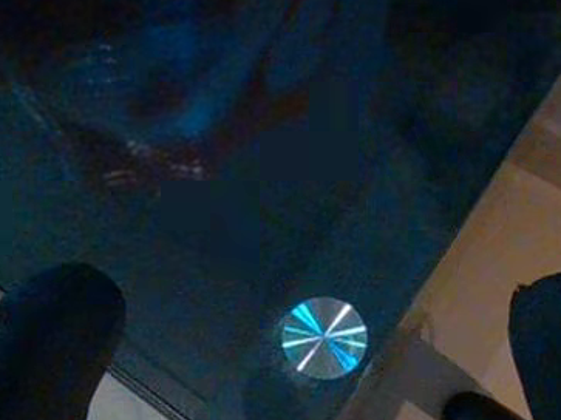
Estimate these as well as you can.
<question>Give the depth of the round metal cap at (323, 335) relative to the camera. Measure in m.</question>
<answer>0.208 metres.</answer>
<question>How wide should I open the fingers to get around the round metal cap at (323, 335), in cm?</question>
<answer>2.8 centimetres.</answer>
